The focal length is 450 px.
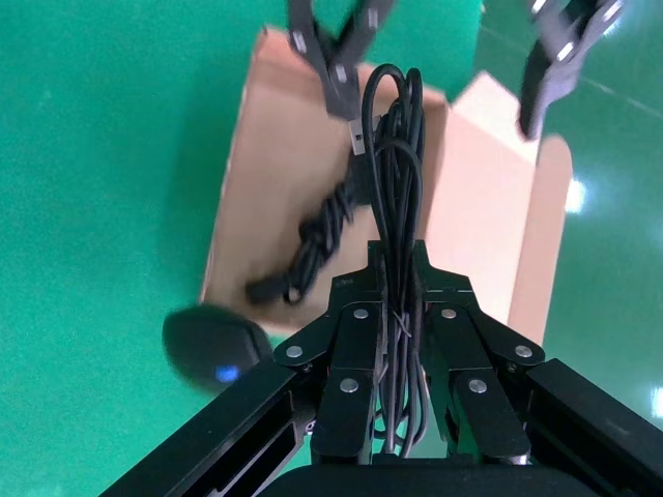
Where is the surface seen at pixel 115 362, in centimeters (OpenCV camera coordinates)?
(-17.3, 9.2, 37.7)

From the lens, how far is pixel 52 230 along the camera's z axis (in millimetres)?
360

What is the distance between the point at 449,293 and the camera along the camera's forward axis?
0.121 m

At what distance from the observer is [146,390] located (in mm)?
385

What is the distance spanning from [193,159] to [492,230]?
12.53 inches

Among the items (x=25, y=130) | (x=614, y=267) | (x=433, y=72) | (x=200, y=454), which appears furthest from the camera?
(x=614, y=267)

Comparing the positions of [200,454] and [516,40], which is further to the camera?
[516,40]

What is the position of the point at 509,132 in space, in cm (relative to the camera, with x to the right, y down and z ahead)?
(20.0, -13.1, 49.3)

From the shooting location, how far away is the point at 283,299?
1.344 ft

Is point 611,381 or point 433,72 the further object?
point 611,381

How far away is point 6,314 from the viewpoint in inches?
13.85

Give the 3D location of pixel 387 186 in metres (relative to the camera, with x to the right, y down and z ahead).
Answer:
(0.018, -0.020, 0.143)

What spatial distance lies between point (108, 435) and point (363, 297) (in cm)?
34.2

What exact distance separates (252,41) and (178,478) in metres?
0.404

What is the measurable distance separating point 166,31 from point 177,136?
8.6cm

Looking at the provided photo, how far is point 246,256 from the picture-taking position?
0.404 meters

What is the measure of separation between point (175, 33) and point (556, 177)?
44.1 cm

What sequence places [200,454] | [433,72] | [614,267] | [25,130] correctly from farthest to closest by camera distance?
[614,267], [433,72], [25,130], [200,454]

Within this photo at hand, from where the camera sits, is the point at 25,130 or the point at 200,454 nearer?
the point at 200,454

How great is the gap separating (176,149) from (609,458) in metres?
0.379

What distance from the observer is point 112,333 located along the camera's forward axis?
0.375m

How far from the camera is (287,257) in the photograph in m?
0.416

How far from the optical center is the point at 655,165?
60.3cm
